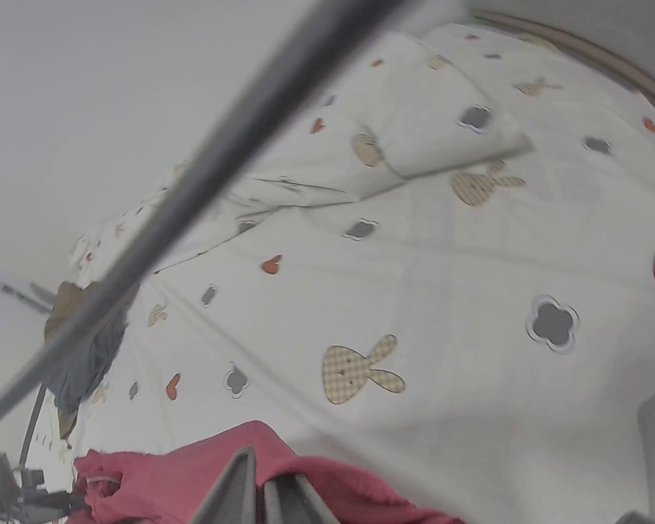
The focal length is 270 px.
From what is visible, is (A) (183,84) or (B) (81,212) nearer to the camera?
(A) (183,84)

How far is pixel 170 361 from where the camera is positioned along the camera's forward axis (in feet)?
1.253

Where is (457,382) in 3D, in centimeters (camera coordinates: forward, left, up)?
(20.5, -11.3, -9.5)

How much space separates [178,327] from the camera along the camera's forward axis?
1.401 feet

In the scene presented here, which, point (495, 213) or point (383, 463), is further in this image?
point (495, 213)

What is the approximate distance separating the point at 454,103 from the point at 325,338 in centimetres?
33.3

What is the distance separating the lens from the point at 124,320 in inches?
22.59

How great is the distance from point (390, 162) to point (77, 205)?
1.437m

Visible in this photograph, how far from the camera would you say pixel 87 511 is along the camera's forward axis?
18.2 centimetres

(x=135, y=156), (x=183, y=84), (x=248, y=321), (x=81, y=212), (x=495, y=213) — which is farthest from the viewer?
(x=81, y=212)

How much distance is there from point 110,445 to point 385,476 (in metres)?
0.507

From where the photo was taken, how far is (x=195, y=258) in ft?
1.804

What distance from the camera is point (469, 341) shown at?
222 millimetres

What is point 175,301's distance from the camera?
48.5 centimetres

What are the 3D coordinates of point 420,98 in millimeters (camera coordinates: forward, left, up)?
(359, -137, 230)

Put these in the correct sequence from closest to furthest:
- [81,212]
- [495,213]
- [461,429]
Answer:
1. [461,429]
2. [495,213]
3. [81,212]

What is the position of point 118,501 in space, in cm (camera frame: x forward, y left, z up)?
(18.5, 25.4, -30.2)

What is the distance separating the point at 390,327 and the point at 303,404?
116 millimetres

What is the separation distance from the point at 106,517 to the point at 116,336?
454 millimetres

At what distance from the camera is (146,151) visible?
2.826 feet

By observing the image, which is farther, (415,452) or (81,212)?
(81,212)

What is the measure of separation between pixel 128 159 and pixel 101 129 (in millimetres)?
165

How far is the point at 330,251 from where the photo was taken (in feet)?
1.177
